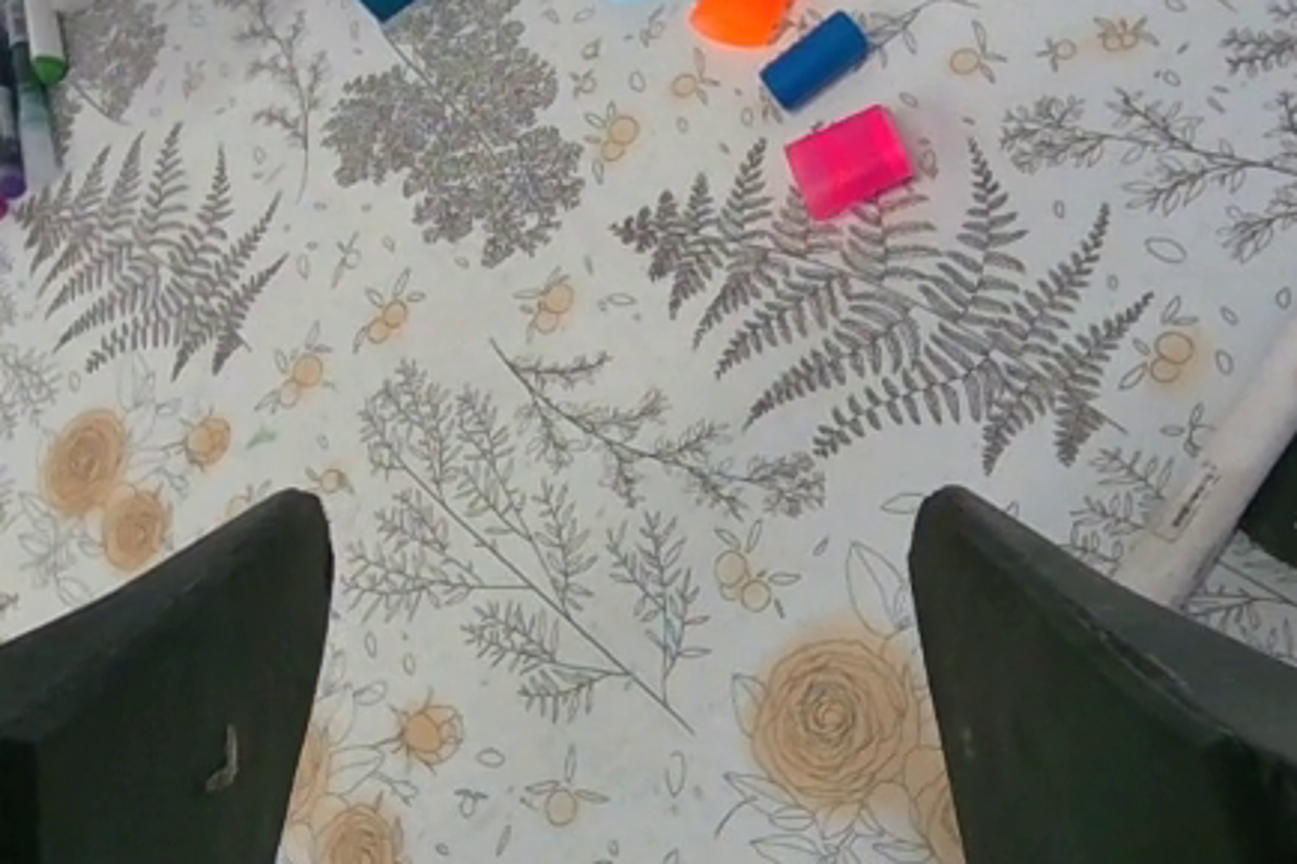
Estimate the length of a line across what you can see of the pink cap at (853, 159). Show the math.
Physical size ≈ 3.0 cm
Endpoints: (799, 184), (900, 139)
Size in the image = √((900 - 799)² + (184 - 139)²) = 111 px
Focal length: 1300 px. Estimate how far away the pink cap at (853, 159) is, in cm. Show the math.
Depth = focal length × physical size / size in the image = 1300 × 3.0 / 111 = 35.1 cm
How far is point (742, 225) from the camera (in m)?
0.383
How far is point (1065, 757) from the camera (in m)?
0.098
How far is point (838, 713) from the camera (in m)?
0.319
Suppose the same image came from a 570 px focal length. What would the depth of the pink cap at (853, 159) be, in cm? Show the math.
Depth = focal length × physical size / size in the image = 570 × 3.0 / 111 = 15.4 cm
